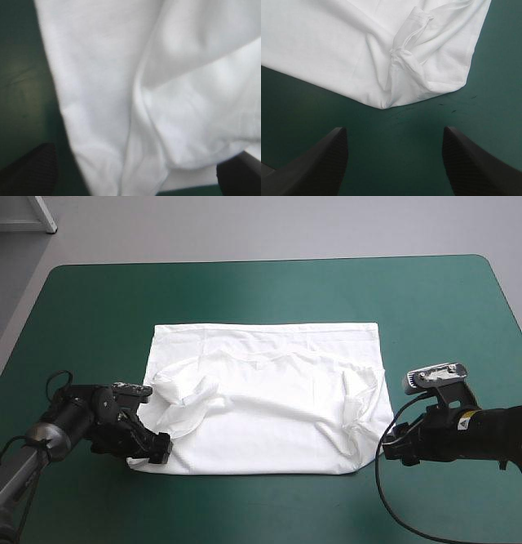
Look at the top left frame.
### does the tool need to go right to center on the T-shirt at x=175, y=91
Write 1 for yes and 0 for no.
1

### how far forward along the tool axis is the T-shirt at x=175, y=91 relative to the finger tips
The T-shirt at x=175, y=91 is 0.008 m ahead.

